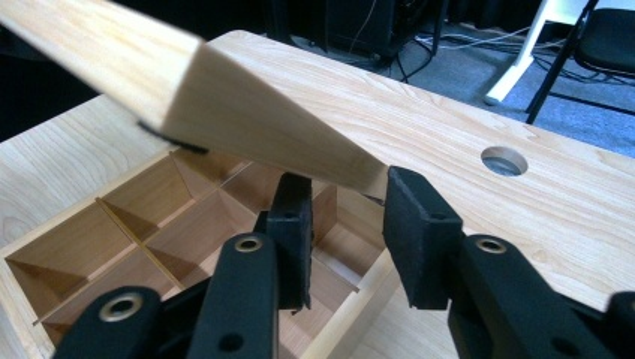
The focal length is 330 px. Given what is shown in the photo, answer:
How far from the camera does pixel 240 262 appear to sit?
0.207 feet

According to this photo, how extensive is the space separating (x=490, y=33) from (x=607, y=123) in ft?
2.761

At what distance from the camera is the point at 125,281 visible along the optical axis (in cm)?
23.5

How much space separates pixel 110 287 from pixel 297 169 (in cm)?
22.0

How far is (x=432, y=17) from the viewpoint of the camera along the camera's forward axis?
6.064 feet

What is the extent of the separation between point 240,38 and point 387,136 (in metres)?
0.392

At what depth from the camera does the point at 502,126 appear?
413mm

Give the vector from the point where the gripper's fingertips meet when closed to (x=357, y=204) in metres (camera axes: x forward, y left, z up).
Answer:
(0.155, -0.024, -0.014)

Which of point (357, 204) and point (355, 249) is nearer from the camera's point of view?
point (357, 204)

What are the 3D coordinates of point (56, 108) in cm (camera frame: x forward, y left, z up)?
(93.2, 75.3, 20.4)

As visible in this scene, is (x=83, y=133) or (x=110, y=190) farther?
(x=83, y=133)

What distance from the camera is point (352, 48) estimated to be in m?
1.691

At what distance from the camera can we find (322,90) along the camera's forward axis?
19.23 inches

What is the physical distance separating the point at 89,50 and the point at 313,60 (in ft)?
1.762

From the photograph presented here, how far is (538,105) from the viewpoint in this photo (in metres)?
1.017

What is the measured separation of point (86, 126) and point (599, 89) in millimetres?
1928

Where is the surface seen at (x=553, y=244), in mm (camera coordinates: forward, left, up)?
(296, -216, -60)

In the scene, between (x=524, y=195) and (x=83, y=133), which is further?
(x=83, y=133)

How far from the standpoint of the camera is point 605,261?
283 mm

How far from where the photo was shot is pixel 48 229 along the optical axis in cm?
24.4

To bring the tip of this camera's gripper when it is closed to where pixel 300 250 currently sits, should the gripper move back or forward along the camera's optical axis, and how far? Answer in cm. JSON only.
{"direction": "back", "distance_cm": 3.8}

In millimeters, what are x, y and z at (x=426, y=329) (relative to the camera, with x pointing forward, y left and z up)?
(252, -85, -118)

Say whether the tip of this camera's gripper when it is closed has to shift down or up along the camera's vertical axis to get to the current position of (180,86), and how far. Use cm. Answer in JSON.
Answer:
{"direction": "up", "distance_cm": 1.9}

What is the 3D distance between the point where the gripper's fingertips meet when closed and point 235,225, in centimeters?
19.8

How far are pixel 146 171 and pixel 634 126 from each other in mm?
1731

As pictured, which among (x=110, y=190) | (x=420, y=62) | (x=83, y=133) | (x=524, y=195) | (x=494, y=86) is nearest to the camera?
(x=110, y=190)

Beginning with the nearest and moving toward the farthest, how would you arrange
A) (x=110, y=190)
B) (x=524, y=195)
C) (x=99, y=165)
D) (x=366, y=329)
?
(x=366, y=329) < (x=110, y=190) < (x=524, y=195) < (x=99, y=165)
